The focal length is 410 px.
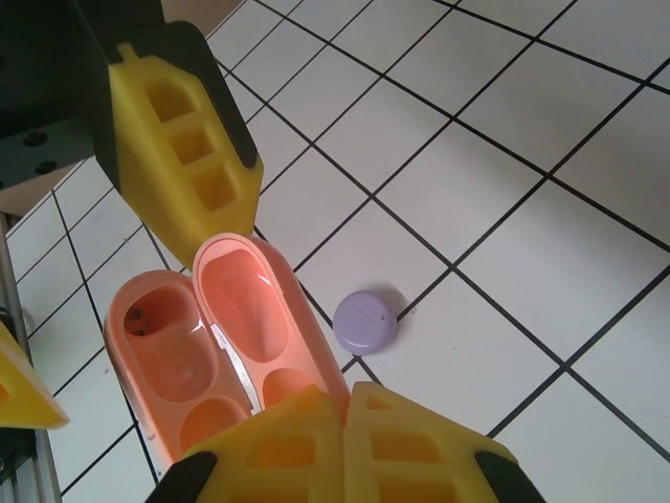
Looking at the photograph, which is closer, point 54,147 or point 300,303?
point 300,303

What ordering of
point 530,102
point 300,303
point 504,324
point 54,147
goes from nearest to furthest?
point 300,303 → point 54,147 → point 504,324 → point 530,102

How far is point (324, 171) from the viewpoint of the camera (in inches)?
15.88

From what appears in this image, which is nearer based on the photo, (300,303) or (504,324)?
(300,303)

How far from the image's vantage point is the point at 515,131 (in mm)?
337

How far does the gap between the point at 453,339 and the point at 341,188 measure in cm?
17.2

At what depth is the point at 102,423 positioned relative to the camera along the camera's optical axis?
39.5cm

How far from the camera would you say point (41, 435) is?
1.376 feet

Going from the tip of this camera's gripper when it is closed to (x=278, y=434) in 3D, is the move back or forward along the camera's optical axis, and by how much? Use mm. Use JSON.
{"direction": "back", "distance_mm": 23}

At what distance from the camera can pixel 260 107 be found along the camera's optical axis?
0.481 m

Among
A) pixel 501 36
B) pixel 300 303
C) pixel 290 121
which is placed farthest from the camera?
pixel 290 121

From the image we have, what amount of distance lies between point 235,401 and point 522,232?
0.260 m

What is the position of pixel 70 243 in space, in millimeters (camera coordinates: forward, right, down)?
(531, -342, -16)

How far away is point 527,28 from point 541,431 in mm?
339

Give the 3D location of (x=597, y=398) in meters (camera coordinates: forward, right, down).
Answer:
(0.248, 0.159, 0.086)

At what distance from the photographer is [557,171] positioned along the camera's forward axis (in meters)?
0.311

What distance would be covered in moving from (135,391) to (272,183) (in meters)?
0.342

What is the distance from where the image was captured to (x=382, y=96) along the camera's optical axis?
1.346ft

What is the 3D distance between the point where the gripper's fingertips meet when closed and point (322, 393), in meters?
0.012

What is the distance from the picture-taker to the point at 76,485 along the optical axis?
0.380 m

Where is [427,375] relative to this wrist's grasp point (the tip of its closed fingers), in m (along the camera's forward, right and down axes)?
(0.199, 0.064, 0.050)

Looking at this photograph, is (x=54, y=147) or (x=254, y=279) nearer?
(x=254, y=279)

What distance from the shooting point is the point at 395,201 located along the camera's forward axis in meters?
0.358

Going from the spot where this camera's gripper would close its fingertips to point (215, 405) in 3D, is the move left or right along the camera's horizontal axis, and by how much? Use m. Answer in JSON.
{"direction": "left", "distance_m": 0.034}

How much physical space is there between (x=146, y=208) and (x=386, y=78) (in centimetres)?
36.2

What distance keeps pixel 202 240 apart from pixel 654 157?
32.3cm

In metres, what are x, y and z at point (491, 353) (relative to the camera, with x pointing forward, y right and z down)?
(0.281, 0.107, 0.067)
